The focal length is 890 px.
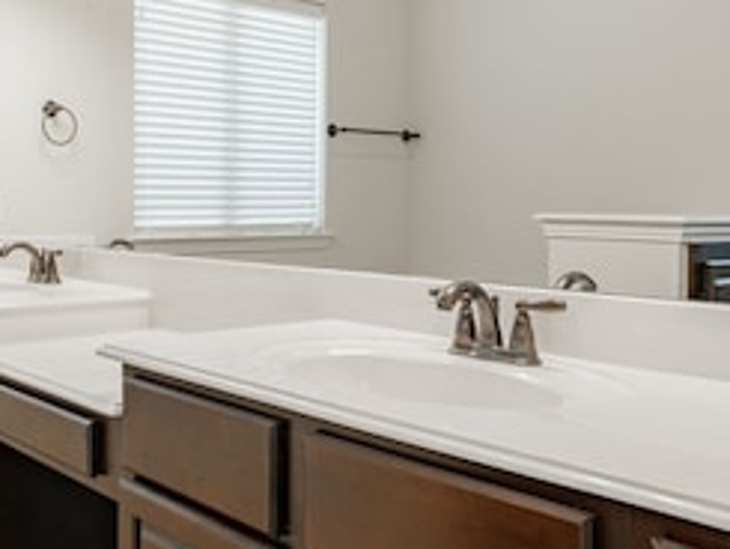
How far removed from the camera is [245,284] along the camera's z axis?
6.74ft

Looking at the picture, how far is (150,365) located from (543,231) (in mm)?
688

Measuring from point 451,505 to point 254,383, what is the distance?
0.32 m

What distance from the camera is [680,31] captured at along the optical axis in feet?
4.53

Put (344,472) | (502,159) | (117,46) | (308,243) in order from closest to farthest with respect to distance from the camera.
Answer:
(344,472)
(502,159)
(308,243)
(117,46)

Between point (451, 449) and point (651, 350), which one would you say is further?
point (651, 350)

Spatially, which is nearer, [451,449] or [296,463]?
[451,449]

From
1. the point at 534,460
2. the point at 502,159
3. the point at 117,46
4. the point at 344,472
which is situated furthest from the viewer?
the point at 117,46

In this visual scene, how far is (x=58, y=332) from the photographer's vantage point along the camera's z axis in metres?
2.10

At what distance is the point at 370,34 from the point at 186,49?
1.92 ft

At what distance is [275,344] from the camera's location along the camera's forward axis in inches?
58.8

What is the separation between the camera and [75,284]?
2.50 metres

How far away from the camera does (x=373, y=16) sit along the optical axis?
5.76 feet

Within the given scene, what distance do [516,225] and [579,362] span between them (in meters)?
0.26

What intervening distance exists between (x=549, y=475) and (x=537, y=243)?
0.72 m

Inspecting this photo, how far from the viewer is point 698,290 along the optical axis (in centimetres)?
139

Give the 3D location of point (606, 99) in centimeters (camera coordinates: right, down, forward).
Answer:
(37, -28, 146)

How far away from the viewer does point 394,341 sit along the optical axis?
1.60 metres

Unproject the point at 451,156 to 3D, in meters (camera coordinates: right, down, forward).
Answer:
(0.15, -0.22, 1.66)

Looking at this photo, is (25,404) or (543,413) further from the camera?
(25,404)

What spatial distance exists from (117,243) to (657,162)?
1506 mm

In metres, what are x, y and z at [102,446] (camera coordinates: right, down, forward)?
(-0.44, 0.29, 1.46)

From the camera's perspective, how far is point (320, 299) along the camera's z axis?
1.87 metres
